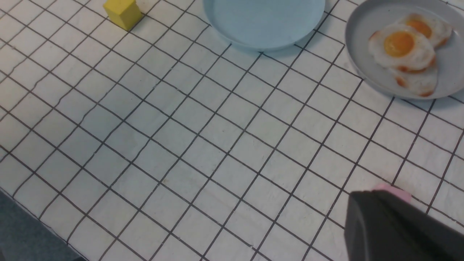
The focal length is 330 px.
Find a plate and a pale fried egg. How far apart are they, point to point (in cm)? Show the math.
Plate: pixel (263, 25), depth ~ 50.9 cm
Pale fried egg: pixel (401, 51), depth ~ 46.4 cm
Offset in the image plane ~ 19.7 cm
Depth offset = 50.9 - 46.4 = 4.5 cm
Straight-line distance = sqrt(offset in the image plane**2 + depth offset**2) = sqrt(19.7**2 + 4.5**2) = 20.2 cm
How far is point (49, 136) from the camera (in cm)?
44.8
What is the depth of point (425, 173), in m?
0.415
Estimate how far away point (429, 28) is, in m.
0.488
